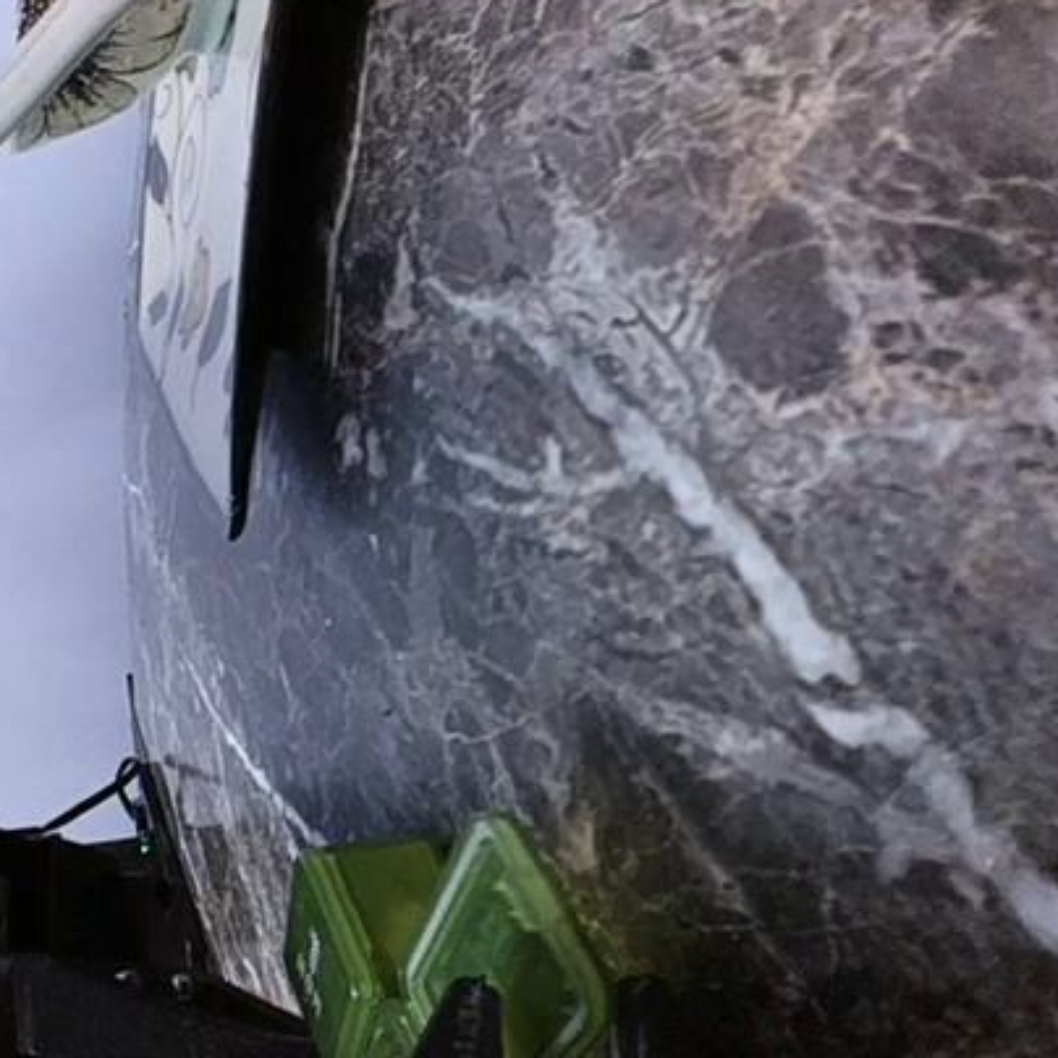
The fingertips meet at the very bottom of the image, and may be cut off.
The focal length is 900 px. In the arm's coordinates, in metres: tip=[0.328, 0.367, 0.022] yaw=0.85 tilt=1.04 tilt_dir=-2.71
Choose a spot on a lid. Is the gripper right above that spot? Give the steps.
Lid: pixel (498, 928)
Spot straight below the gripper: (633, 982)
Error right in the picture ≈ -0.008 m
Error up in the picture ≈ 0.008 m
Picture right, in the arm's axes = (cos(yaw), sin(yaw)) = (cos(0.85), sin(0.85)) = (0.660, 0.751)
Picture up, in the arm's axes = (-sin(yaw), cos(yaw)) = (-0.751, 0.660)
Move = error right × picture right + error up × picture up = -0.008 × (0.660, 0.751) + 0.008 × (-0.751, 0.660) = (-0.011, -0.001) m
New position = tip + move = (0.328, 0.367) + (-0.011, -0.001) = (0.317, 0.366) m
Length of the move = √((-0.011)² + (-0.001)²) = 0.011 m
Lined up (within 0.02 m)? 0.011 < 0.02, so yes
